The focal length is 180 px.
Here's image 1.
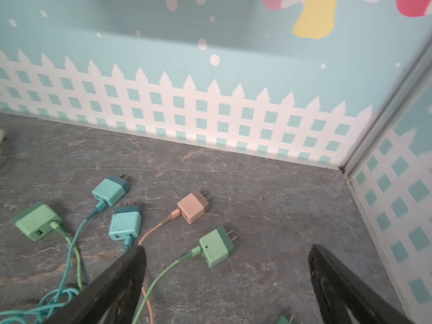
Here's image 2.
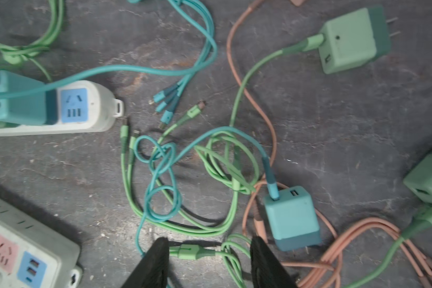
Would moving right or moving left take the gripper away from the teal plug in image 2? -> Left
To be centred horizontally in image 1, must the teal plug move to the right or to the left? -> Right
